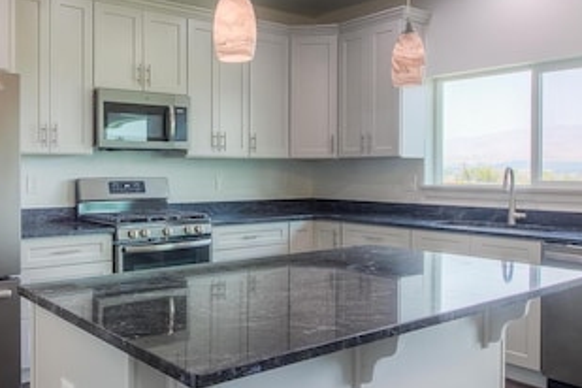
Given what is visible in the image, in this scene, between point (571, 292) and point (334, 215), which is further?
point (334, 215)

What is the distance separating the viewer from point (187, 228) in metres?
3.94

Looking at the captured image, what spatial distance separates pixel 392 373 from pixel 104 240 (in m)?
2.13

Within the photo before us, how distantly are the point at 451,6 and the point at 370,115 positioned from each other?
3.29ft

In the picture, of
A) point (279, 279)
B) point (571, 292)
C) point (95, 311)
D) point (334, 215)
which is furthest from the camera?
point (334, 215)

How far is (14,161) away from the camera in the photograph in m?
2.89

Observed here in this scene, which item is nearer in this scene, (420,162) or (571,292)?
(571,292)

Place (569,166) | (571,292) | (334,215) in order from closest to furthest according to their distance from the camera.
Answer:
(571,292) → (569,166) → (334,215)

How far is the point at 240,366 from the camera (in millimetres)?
1128

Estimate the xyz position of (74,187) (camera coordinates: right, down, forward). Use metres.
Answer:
(-1.60, -0.05, 4.05)

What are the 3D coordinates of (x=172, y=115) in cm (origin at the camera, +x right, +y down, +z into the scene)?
(-90, -59, 425)

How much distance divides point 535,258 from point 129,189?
273 centimetres

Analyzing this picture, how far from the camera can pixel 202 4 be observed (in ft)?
16.0

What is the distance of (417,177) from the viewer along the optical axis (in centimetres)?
501

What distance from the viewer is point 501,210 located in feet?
14.8

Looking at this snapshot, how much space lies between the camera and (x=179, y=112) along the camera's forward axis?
4.32 meters

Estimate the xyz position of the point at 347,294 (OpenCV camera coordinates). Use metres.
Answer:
(0.16, 0.30, 1.80)

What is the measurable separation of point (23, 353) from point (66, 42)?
80.6 inches

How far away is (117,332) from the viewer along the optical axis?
4.20 ft

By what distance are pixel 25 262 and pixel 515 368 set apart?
309 cm

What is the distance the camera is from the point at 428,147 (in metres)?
4.97

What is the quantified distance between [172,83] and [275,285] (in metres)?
2.78

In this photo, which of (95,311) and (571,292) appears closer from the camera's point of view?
(95,311)
